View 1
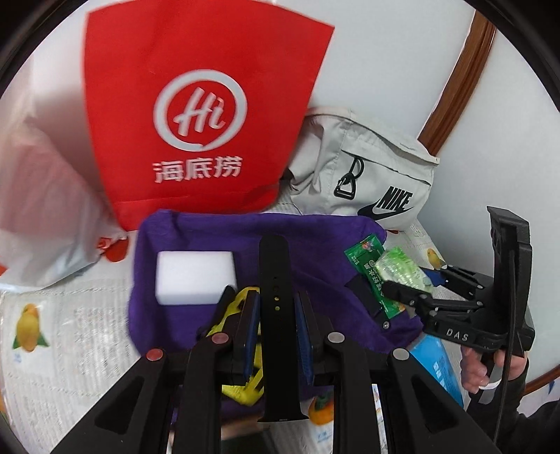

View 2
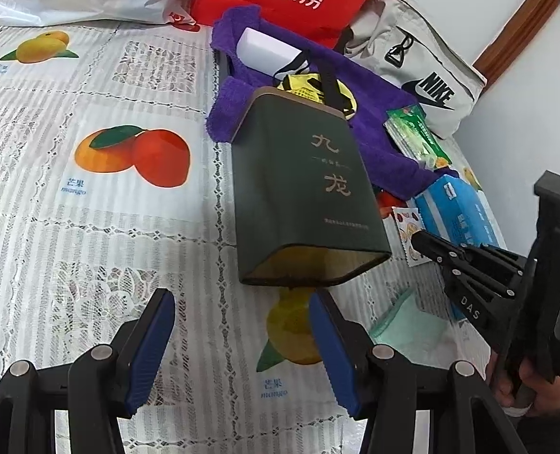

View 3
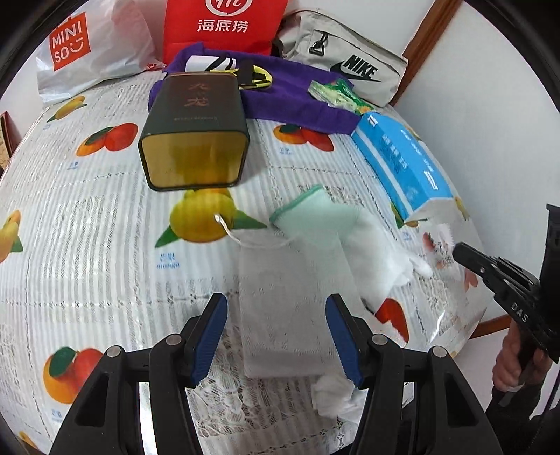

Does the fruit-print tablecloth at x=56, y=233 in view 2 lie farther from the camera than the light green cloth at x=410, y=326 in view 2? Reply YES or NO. NO.
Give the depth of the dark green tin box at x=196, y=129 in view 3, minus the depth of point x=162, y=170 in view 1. -7.3 centimeters.
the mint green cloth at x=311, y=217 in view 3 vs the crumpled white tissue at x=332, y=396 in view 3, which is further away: The mint green cloth.
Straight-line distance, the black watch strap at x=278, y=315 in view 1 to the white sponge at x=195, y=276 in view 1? Around 11.4 centimeters.
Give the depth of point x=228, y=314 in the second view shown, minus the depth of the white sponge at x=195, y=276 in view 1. -3.3 centimeters.
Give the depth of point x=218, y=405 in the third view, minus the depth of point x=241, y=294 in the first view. -10.3 centimeters.
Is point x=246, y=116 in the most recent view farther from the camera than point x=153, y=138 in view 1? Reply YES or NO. YES.
